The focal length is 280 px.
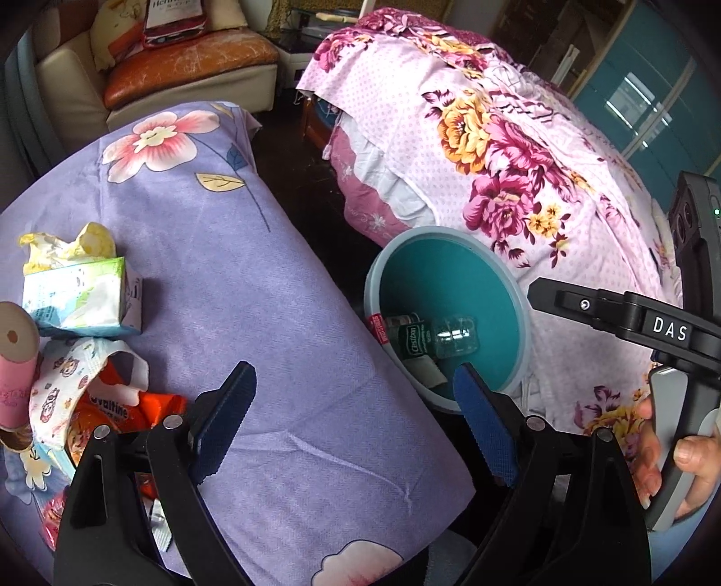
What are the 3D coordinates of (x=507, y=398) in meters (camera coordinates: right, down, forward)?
(0.054, 0.037, 0.081)

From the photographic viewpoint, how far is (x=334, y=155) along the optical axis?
25.30 inches

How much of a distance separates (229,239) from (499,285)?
1.168ft

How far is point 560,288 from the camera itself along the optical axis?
121 millimetres

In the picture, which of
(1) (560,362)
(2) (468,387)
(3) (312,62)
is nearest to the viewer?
(2) (468,387)

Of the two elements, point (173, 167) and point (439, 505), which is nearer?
point (439, 505)

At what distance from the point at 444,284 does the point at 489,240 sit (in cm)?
10.2

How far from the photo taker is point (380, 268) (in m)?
0.295

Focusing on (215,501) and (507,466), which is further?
(215,501)

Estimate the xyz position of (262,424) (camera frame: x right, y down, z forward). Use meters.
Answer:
(-0.060, 0.087, 0.162)

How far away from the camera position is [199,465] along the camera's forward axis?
6.0 cm

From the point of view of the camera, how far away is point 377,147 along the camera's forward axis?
1.552 feet

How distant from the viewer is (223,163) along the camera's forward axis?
0.245 metres

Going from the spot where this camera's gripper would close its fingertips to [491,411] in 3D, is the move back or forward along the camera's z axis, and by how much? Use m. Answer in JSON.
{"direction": "back", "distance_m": 0.053}

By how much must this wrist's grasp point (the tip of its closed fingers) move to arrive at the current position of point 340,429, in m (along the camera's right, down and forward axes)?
(-0.008, 0.058, 0.042)

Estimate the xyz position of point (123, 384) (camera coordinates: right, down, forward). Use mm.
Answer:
(-150, 60, 128)

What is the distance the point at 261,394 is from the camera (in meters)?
0.171

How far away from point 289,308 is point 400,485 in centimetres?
15.6

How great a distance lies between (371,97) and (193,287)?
0.463 meters

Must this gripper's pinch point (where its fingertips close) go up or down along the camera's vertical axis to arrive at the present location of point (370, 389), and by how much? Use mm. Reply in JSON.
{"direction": "down", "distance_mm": 34}

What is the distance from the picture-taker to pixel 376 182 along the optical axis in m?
0.542

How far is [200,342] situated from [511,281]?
38.2 cm

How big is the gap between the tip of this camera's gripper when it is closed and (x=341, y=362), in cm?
6.5

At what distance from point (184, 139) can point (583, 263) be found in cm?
51.8

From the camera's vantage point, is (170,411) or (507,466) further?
(170,411)

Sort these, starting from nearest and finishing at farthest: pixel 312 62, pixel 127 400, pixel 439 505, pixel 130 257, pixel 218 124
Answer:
pixel 127 400, pixel 439 505, pixel 130 257, pixel 218 124, pixel 312 62

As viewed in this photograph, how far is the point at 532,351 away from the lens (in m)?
0.377
